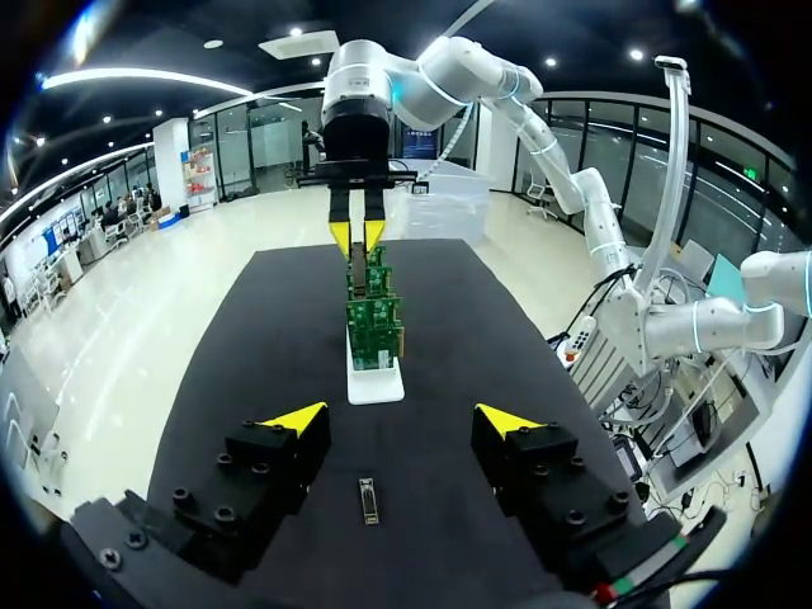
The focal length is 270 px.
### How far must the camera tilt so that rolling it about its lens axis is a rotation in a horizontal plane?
55°.

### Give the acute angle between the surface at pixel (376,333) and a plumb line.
1°.

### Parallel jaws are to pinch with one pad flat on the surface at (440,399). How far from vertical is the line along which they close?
0°.

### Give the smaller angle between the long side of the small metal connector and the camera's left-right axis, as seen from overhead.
80°.

